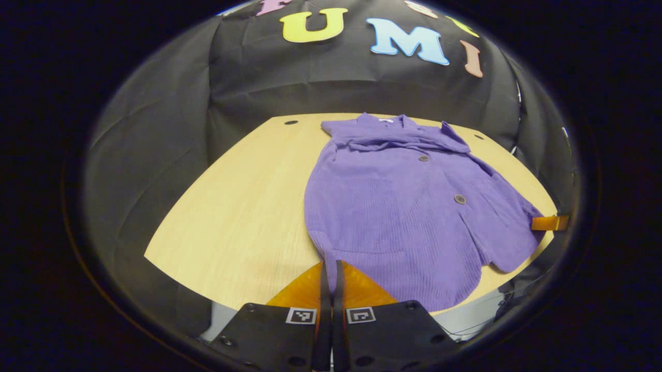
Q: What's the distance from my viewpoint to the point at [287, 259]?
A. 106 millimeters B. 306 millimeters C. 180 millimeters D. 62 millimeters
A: C
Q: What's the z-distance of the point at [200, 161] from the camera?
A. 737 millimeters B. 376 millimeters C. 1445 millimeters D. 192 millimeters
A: A
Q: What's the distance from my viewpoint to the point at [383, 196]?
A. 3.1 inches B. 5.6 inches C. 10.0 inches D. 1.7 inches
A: C
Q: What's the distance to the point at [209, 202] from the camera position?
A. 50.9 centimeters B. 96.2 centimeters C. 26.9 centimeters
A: C
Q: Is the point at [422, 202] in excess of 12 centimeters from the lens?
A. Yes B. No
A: A
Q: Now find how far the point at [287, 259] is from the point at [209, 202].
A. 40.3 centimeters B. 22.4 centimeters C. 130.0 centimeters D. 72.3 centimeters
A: B
